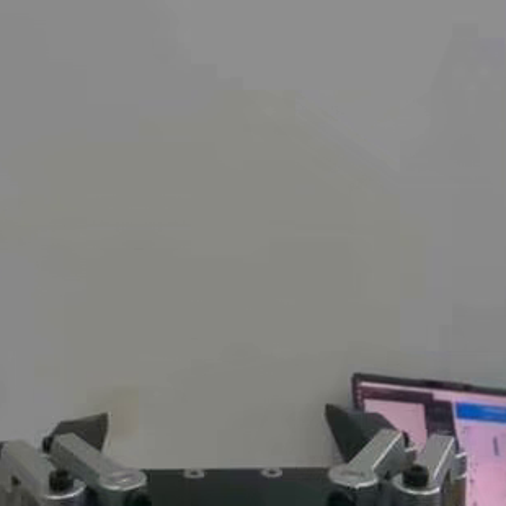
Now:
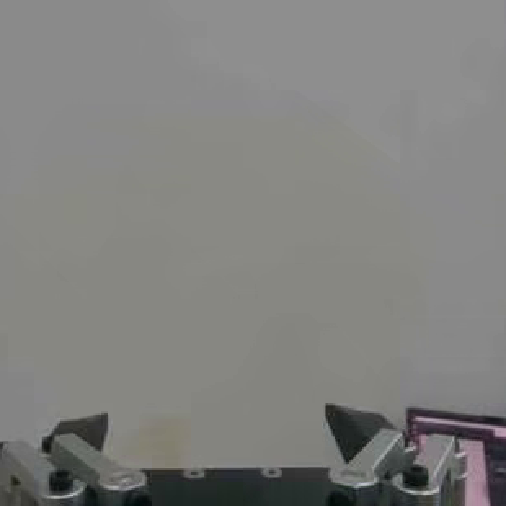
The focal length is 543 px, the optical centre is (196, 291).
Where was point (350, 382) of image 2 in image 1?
[297, 350]
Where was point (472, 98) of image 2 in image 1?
[416, 69]
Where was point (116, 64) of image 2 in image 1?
[57, 25]
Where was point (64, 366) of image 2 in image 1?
[7, 337]
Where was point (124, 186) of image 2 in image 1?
[67, 153]
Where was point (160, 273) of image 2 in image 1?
[106, 242]
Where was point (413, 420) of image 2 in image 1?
[358, 385]
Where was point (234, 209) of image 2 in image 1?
[180, 177]
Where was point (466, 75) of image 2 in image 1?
[410, 46]
